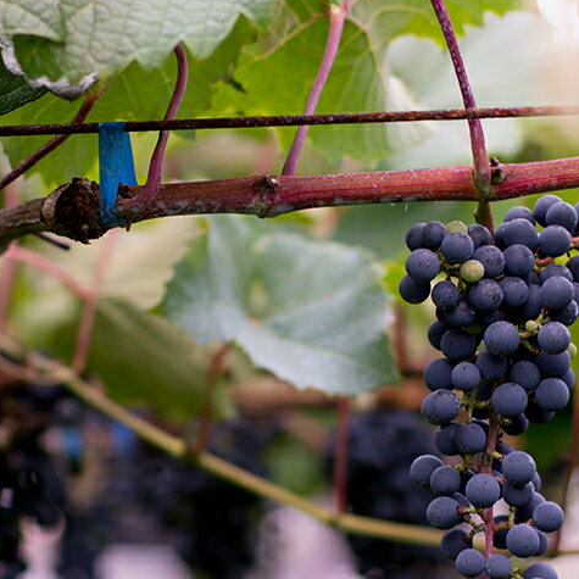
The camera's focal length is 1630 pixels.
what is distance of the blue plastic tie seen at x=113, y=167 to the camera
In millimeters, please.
644mm
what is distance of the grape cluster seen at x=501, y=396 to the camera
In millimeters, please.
598mm
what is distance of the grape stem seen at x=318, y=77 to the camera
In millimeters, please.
704mm
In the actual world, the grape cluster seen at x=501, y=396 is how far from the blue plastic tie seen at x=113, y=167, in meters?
0.178m
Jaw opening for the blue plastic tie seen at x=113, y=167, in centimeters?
1.4cm
